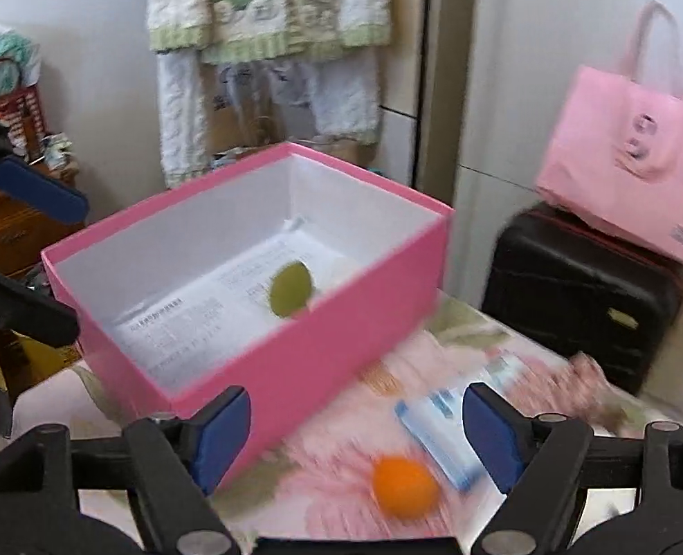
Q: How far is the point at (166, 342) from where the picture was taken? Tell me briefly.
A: Approximately 17.4 in.
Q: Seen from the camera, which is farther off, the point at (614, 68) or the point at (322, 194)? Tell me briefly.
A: Probably the point at (614, 68).
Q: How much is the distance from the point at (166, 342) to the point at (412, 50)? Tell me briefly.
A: Roughly 41.3 in.
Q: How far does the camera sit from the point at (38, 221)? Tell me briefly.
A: I'd estimate 44.0 in.
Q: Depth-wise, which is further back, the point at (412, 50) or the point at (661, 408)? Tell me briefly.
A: The point at (412, 50) is the farther one.
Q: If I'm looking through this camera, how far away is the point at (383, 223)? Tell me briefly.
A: 19.5 in, roughly.
